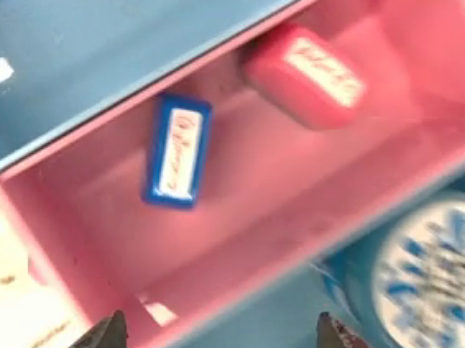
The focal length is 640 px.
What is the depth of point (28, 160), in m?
0.196
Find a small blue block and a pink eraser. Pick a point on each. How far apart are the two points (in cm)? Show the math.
Small blue block: pixel (178, 151), depth ≈ 22.0 cm
Pink eraser: pixel (304, 77), depth ≈ 22.4 cm
Gap across the image ≈ 5.1 cm
Depth gap = 22.4 − 22.0 = 0.4 cm
Straight-line distance = √(gap across the image² + depth gap²) = √(5.1² + 0.4²) = 5.1 cm
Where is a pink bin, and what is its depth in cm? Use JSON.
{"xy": [396, 127], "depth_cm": 28.7}
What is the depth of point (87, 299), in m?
0.220
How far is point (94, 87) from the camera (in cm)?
26.1
